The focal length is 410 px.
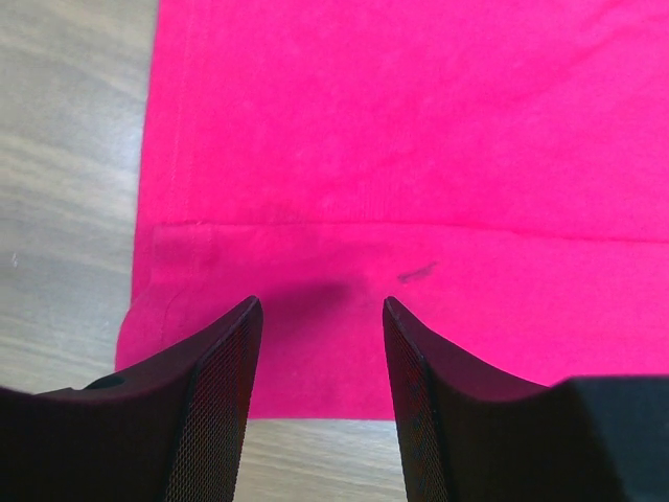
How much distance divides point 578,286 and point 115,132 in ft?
0.763

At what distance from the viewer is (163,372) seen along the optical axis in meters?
0.081

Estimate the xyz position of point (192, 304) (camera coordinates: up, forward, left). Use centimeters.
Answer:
(-2.1, 17.9, 6.3)

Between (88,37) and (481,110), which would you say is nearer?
(88,37)

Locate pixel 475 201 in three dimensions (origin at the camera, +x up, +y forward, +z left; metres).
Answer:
(0.027, 0.201, -0.068)

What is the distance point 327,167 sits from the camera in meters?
0.186

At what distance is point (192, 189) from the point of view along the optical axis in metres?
0.175

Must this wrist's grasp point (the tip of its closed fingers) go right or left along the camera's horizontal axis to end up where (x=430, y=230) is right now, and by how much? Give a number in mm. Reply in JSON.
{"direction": "right", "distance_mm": 51}

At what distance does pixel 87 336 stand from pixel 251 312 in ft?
0.302

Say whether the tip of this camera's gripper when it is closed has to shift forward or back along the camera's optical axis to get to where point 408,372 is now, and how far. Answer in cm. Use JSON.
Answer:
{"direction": "back", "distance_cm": 5.6}

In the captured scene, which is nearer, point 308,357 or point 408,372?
point 408,372

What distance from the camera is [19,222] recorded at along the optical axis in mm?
164

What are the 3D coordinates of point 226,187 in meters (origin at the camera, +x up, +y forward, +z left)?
(0.030, 0.177, 0.048)

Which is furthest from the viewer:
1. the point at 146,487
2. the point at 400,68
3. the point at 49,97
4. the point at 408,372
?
the point at 400,68

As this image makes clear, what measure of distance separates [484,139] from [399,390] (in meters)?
0.142

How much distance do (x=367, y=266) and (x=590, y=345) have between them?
0.129 metres

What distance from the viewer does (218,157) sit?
176mm

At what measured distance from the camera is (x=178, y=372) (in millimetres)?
81

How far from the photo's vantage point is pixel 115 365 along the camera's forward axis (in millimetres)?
176

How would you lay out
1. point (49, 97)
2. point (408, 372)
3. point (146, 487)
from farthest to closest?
1. point (49, 97)
2. point (408, 372)
3. point (146, 487)

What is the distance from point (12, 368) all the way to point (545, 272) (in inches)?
9.75

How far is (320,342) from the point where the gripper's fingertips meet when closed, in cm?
4.7

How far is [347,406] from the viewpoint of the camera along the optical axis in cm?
19.5

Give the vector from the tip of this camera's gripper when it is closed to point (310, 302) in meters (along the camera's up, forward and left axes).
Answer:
(-0.003, 0.039, 0.006)

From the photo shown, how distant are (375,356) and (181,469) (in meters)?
0.132

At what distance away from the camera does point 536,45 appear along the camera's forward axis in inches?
7.87

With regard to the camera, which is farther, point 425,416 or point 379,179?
point 379,179
